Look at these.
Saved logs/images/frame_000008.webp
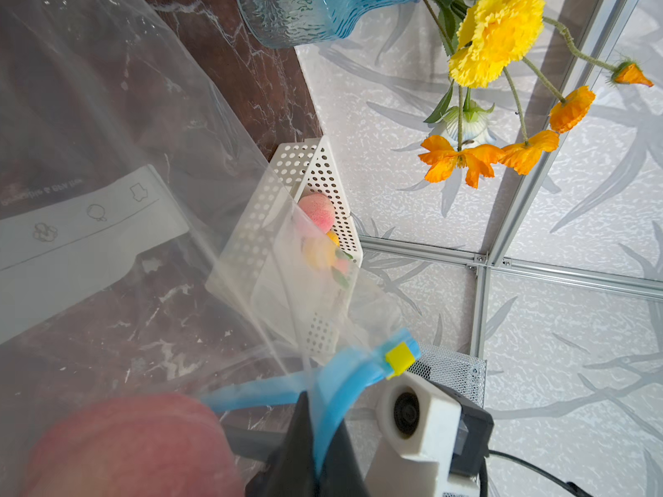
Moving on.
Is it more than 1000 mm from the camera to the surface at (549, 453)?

no

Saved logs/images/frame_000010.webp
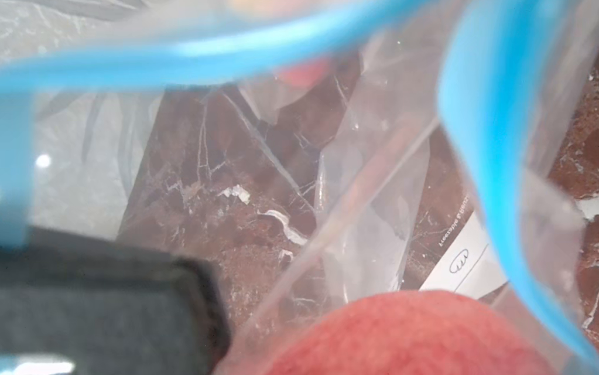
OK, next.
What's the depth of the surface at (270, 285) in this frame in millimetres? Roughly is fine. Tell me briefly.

Depth: 389 mm.

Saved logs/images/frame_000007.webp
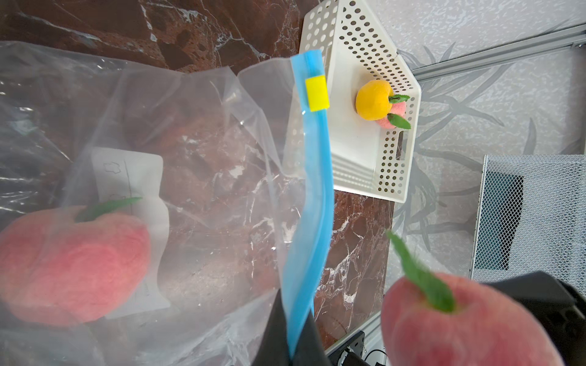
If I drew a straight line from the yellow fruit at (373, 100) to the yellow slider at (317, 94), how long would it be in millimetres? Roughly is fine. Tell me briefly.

Around 366 mm, point to point.

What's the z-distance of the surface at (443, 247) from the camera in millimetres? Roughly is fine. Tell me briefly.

Roughly 627 mm.

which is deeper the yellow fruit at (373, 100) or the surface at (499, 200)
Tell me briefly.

Farther: the surface at (499, 200)

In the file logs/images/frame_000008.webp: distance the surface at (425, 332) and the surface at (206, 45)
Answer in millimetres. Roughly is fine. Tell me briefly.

Roughly 766 mm.

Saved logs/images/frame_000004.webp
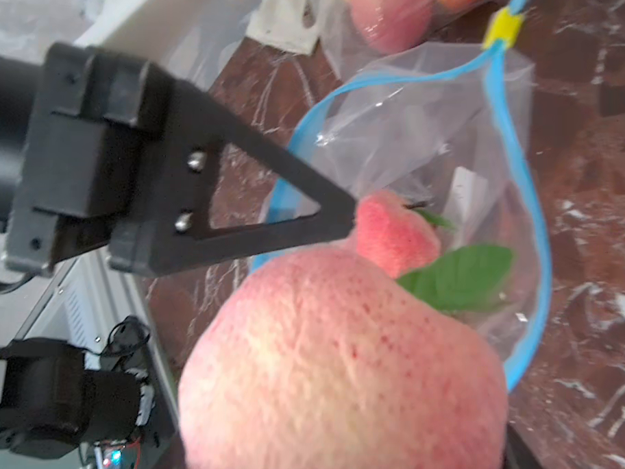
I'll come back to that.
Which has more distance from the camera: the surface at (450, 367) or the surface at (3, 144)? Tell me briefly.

The surface at (3, 144) is the farther one.

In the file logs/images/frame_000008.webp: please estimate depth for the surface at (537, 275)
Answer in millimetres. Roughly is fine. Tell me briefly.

Estimated at 780 mm.

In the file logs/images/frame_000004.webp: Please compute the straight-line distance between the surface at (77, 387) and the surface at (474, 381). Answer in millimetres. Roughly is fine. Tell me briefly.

Around 456 mm, point to point.

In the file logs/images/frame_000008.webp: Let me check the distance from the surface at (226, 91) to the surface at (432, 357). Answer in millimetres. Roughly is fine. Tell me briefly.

approx 662 mm

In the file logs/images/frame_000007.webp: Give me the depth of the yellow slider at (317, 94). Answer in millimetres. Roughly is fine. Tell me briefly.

I'd estimate 90 mm.

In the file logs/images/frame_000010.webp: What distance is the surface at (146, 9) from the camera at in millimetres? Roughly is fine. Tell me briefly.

About 617 mm from the camera.

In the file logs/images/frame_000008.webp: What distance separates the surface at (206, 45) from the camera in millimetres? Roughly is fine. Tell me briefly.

I'd say 287 mm.

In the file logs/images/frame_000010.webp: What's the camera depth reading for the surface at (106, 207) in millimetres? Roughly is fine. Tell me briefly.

I'd estimate 659 mm.

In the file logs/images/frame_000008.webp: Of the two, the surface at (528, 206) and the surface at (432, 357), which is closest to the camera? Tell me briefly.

The surface at (528, 206).

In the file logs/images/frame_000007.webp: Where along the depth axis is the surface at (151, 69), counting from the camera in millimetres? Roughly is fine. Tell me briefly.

It's 196 mm away.

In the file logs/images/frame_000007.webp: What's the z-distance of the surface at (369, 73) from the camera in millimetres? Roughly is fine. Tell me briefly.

442 mm or so.

